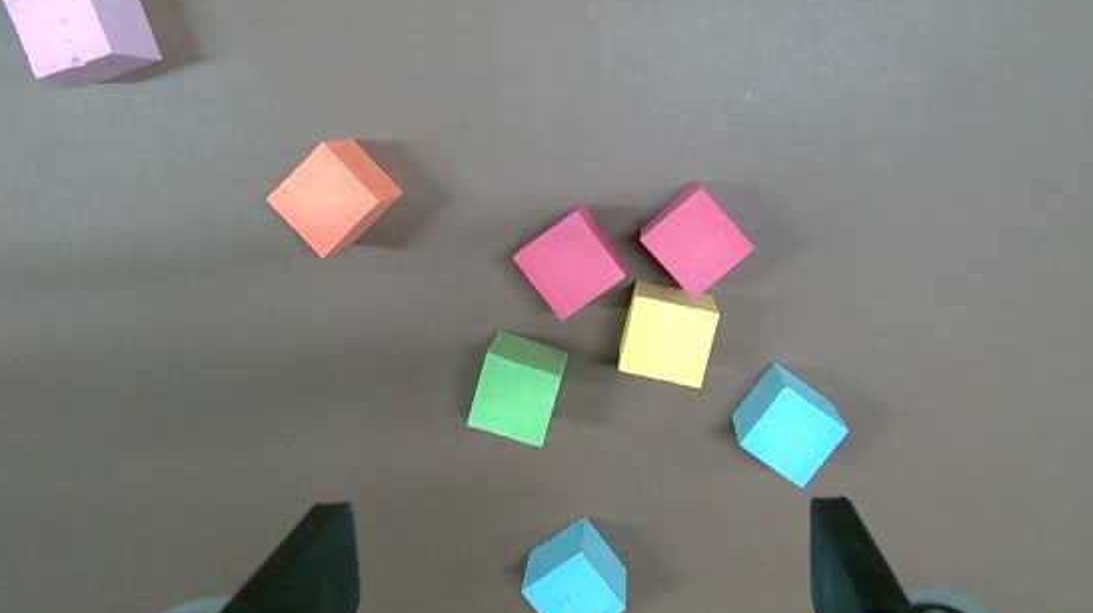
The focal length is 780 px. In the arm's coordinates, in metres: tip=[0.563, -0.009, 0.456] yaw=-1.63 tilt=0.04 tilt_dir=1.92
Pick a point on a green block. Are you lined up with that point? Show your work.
Green block: at (522, 370)
Where the gripper would land: (637, 229)
Gap right in the image ≈ -0.086 m
Gap up in the image ≈ -0.098 m
Image right, in the arm's axes = (cos(yaw), sin(yaw)) = (cos(-1.63), sin(-1.63)) = (-0.059, -0.998)
Image up, in the arm's axes = (-sin(yaw), cos(yaw)) = (0.998, -0.059)
Move = gap right × image right + gap up × image up = -0.086 × (-0.059, -0.998) + (-0.098) × (0.998, -0.059) = (-0.093, 0.092) m
Target = tip + move = (0.563, -0.009) + (-0.093, 0.092) = (0.470, 0.083) m
Distance to move = √((-0.093)² + 0.092²) = 0.131 m
Lined up (within 0.02 m)? 0.131 ≥ 0.02, so no
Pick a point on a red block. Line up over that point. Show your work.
Red block: at (572, 264)
Where the gripper would land: (637, 229)
Gap right in the image ≈ -0.047 m
Gap up in the image ≈ -0.018 m
Image right, in the arm's axes = (cos(yaw), sin(yaw)) = (cos(-1.63), sin(-1.63)) = (-0.059, -0.998)
Image up, in the arm's axes = (-sin(yaw), cos(yaw)) = (0.998, -0.059)
Move = gap right × image right + gap up × image up = -0.047 × (-0.059, -0.998) + (-0.018) × (0.998, -0.059) = (-0.015, 0.048) m
Target = tip + move = (0.563, -0.009) + (-0.015, 0.048) = (0.548, 0.039) m
Distance to move = √((-0.015)² + 0.048²) = 0.050 m
Lined up already (within 0.02 m)? 0.050 ≥ 0.02, so no
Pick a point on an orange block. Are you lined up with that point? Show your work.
Orange block: at (340, 190)
Where the gripper would land: (637, 229)
Gap right in the image ≈ -0.212 m
Gap up in the image ≈ 0.039 m
Image right, in the arm's axes = (cos(yaw), sin(yaw)) = (cos(-1.63), sin(-1.63)) = (-0.059, -0.998)
Image up, in the arm's axes = (-sin(yaw), cos(yaw)) = (0.998, -0.059)
Move = gap right × image right + gap up × image up = -0.212 × (-0.059, -0.998) + 0.039 × (0.998, -0.059) = (0.051, 0.209) m
Target = tip + move = (0.563, -0.009) + (0.051, 0.209) = (0.614, 0.200) m
Distance to move = √(0.051² + 0.209²) = 0.215 m
Lined up (within 0.02 m)? 0.215 ≥ 0.02, so no
